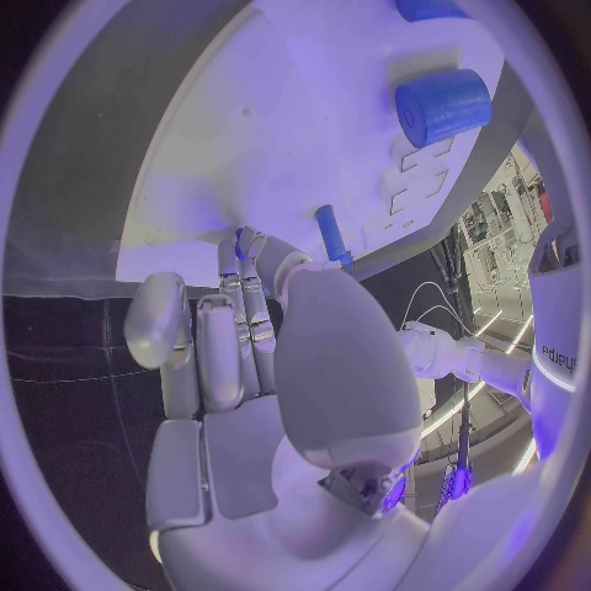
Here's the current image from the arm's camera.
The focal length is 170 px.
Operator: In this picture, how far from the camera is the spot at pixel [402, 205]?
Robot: 5.6in.
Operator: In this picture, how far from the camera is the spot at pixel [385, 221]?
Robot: 8.2in.
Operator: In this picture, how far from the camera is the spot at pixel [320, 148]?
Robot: 3.7in.
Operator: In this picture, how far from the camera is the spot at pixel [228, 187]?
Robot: 4.0in.
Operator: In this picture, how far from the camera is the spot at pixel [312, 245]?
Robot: 8.9in.
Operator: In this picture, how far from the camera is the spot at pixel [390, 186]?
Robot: 4.9in.
